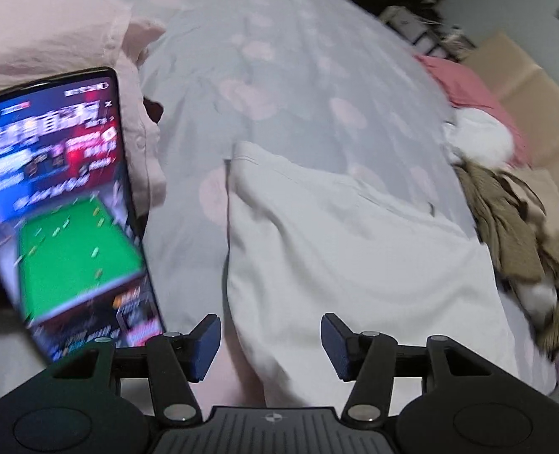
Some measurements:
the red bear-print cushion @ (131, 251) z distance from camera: not visible
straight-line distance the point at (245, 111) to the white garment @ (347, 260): 20 cm
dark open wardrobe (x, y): no dark open wardrobe visible
